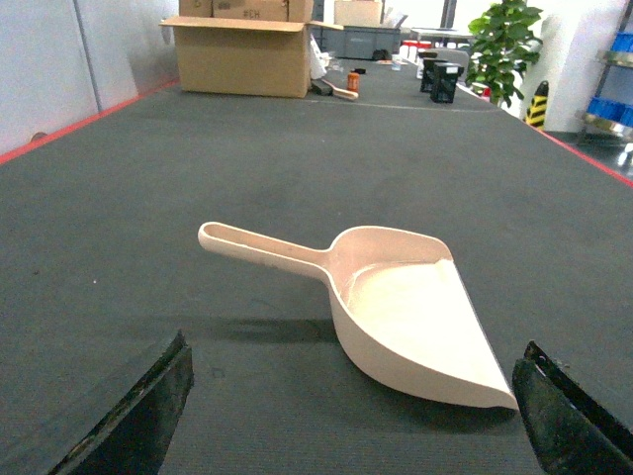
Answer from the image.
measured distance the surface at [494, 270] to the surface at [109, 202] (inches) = 23.0
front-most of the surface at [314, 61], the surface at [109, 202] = surface at [109, 202]
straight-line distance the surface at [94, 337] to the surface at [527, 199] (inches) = 28.1
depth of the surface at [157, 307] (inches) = 16.3
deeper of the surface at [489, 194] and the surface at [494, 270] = surface at [489, 194]
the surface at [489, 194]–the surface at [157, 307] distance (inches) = 23.9
